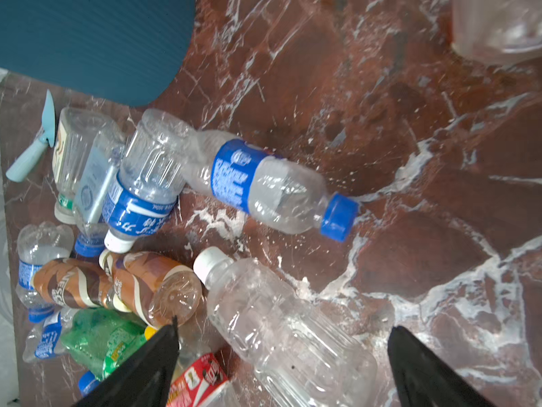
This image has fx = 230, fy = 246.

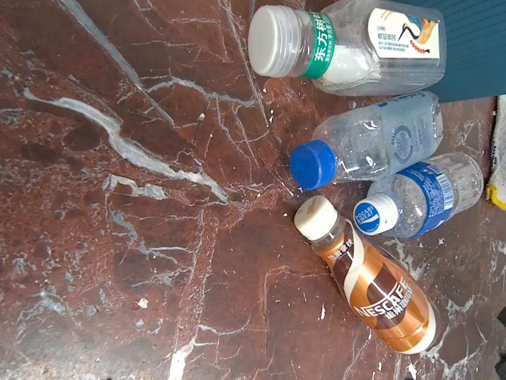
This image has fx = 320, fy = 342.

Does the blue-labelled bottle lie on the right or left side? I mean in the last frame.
Right.
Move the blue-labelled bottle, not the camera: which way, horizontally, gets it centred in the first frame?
Right.
